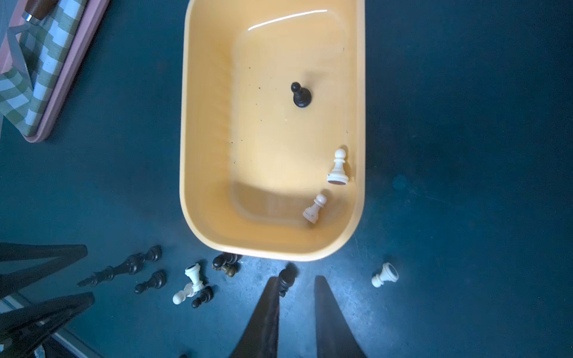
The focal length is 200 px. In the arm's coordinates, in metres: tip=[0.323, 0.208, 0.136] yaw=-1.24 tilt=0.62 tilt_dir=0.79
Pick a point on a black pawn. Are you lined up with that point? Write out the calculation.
Black pawn: at (300, 94)
Where the gripper would land if it went straight down: (314, 256)
Offset right in the picture ≈ -0.021 m
Offset up in the picture ≈ 0.139 m
Picture right, in the arm's axes = (cos(yaw), sin(yaw)) = (cos(-1.24), sin(-1.24)) = (0.325, -0.946)
Picture up, in the arm's axes = (-sin(yaw), cos(yaw)) = (0.946, 0.325)
Move = offset right × picture right + offset up × picture up = -0.021 × (0.325, -0.946) + 0.139 × (0.946, 0.325) = (0.125, 0.065) m
New position = tip + move = (0.323, 0.208) + (0.125, 0.065) = (0.448, 0.273) m
Length of the move = √(0.125² + 0.065²) = 0.141 m
Lined up (within 0.02 m)? 0.141 ≥ 0.02, so no
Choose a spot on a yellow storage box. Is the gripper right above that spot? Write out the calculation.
Yellow storage box: at (183, 155)
Where the gripper would land if it went straight down: (314, 256)
Offset right in the picture ≈ -0.122 m
Offset up in the picture ≈ 0.077 m
Picture right, in the arm's axes = (cos(yaw), sin(yaw)) = (cos(-1.24), sin(-1.24)) = (0.325, -0.946)
Picture up, in the arm's axes = (-sin(yaw), cos(yaw)) = (0.946, 0.325)
Move = offset right × picture right + offset up × picture up = -0.122 × (0.325, -0.946) + 0.077 × (0.946, 0.325) = (0.033, 0.140) m
New position = tip + move = (0.323, 0.208) + (0.033, 0.140) = (0.356, 0.348) m
Length of the move = √(0.033² + 0.140²) = 0.144 m
Lined up (within 0.02 m)? 0.144 ≥ 0.02, so no
